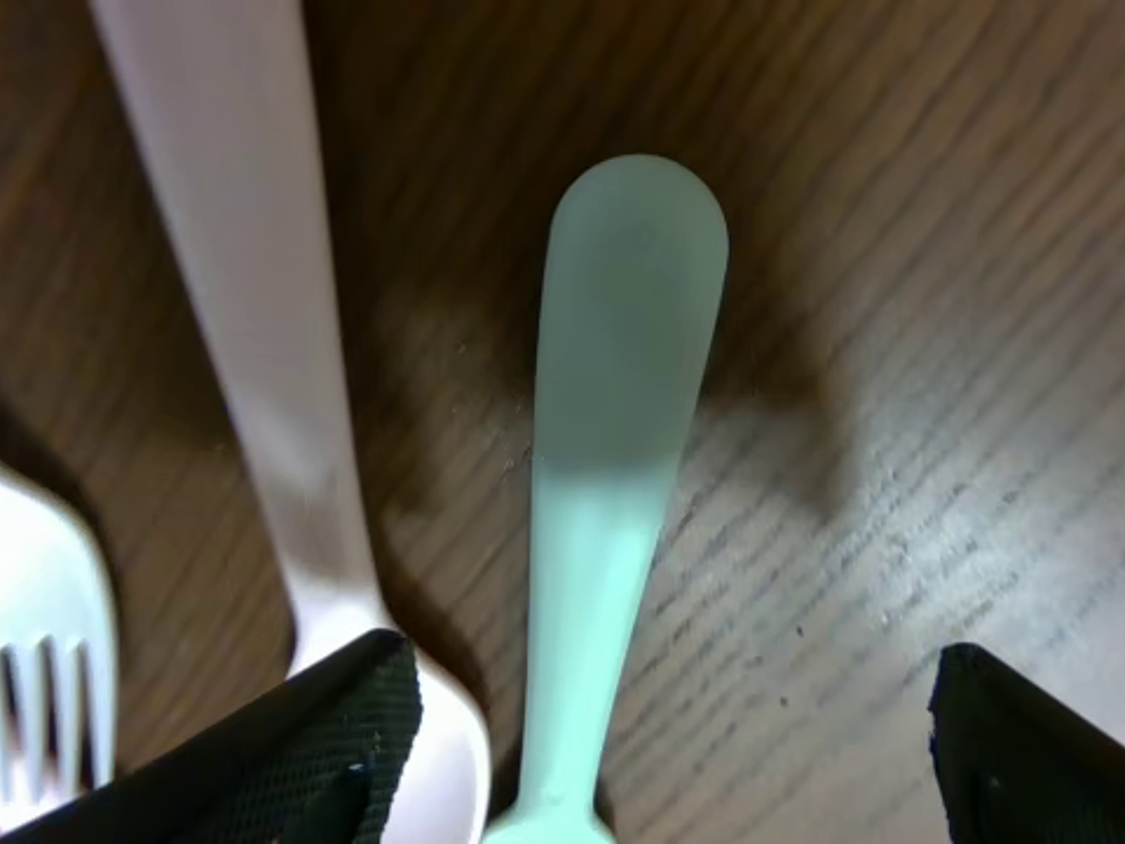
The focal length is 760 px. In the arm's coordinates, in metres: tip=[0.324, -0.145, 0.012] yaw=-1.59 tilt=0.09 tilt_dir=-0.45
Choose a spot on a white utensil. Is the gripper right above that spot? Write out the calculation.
White utensil: at (205, 55)
Spot straight below the gripper: (664, 589)
Gap right in the image ≈ -0.053 m
Gap up in the image ≈ 0.075 m
Image right, in the arm's axes = (cos(yaw), sin(yaw)) = (cos(-1.59), sin(-1.59)) = (-0.019, -1.000)
Image up, in the arm's axes = (-sin(yaw), cos(yaw)) = (1.000, -0.019)
Move = gap right × image right + gap up × image up = -0.053 × (-0.019, -1.000) + 0.075 × (1.000, -0.019) = (0.076, 0.052) m
New position = tip + move = (0.324, -0.145) + (0.076, 0.052) = (0.400, -0.093) m
Length of the move = √(0.076² + 0.052²) = 0.092 m
Lined up (within 0.02 m)? 0.092 ≥ 0.02, so no
